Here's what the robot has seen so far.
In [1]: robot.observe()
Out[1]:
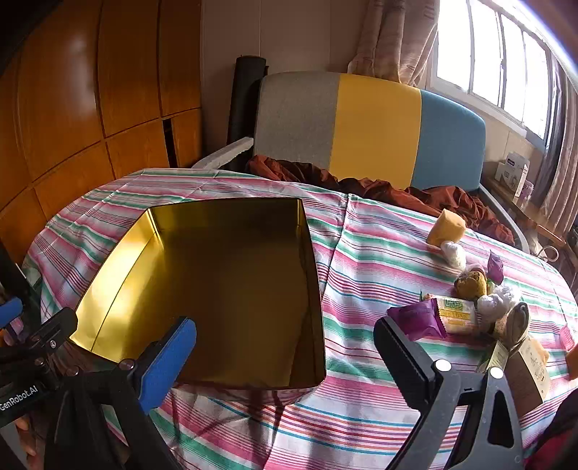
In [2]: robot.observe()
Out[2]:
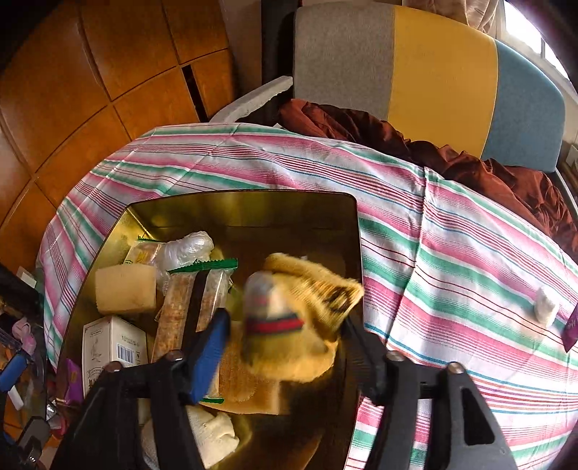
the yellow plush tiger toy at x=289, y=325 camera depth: 10.0 cm
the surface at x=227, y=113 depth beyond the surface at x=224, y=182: 21.5 cm
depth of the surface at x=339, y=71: 57.5 cm
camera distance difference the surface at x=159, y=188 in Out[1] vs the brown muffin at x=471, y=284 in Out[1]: 28.6 cm
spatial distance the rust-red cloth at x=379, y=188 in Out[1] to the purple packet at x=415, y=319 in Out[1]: 35.3 cm
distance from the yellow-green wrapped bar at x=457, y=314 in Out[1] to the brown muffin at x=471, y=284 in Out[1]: 6.3 cm
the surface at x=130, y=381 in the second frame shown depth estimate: 5.8 cm
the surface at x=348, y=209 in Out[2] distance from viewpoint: 18.2 cm
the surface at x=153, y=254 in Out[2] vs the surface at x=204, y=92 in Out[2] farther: The surface at x=204, y=92 in Out[2]
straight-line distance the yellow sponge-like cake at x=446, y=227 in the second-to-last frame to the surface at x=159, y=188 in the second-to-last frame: 67.1 cm
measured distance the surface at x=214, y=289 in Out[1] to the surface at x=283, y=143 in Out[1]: 87.1 cm
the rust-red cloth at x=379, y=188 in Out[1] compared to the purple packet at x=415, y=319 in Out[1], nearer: The purple packet
